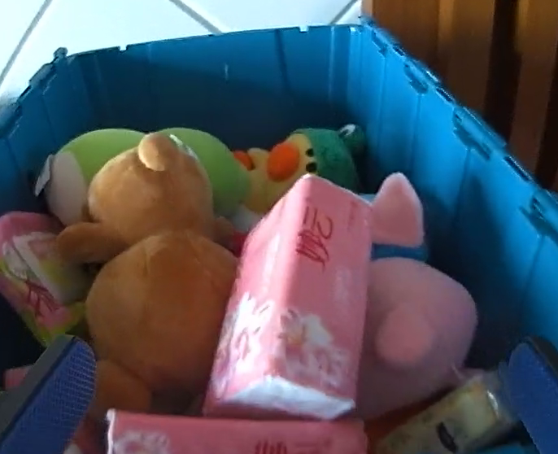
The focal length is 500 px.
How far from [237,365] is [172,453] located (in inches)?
1.93

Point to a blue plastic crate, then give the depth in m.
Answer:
(555, 256), 0.233 m

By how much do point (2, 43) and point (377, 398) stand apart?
821mm

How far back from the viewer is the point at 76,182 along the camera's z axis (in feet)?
1.231

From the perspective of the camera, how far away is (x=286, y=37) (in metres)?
0.587

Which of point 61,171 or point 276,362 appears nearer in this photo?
point 276,362

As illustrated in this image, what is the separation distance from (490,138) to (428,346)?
0.149 meters

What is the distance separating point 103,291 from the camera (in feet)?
0.917

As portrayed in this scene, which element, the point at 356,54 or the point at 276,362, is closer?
the point at 276,362

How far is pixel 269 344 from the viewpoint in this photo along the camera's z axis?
0.200 metres

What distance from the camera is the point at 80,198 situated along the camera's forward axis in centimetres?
37.5

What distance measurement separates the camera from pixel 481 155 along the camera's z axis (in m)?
0.312

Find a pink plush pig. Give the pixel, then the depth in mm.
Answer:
[409,289], 256 mm

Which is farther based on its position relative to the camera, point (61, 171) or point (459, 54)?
point (459, 54)

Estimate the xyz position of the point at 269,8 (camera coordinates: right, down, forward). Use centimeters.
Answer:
(-1.8, -36.2, 78.1)

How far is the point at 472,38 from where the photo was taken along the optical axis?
71.1 centimetres

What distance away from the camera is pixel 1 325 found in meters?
0.330

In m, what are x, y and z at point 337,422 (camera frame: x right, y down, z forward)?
(0.025, 0.089, 0.214)

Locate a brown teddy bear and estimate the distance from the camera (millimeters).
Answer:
[159, 256], 285 millimeters

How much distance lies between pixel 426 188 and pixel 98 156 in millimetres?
269
